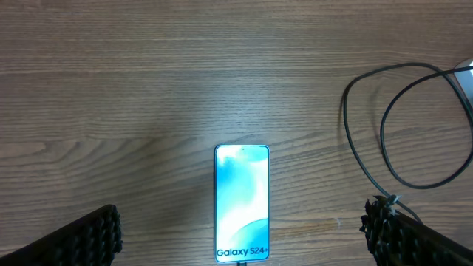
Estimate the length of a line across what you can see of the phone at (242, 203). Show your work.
Physical span ≈ 7.3 cm
Endpoints: (215, 203), (268, 203)
Apparent span = 268 - 215 = 53 px
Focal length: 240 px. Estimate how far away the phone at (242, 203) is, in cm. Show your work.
Distance from the camera = focal length * physical span / apparent span = 240 * 7.3 / 53 = 33.1 cm
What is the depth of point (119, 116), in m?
0.32
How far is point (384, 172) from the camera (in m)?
0.37
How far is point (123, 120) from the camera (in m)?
0.32
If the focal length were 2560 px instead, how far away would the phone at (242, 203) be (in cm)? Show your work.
Distance from the camera = focal length * physical span / apparent span = 2560 * 7.3 / 53 = 352.6 cm
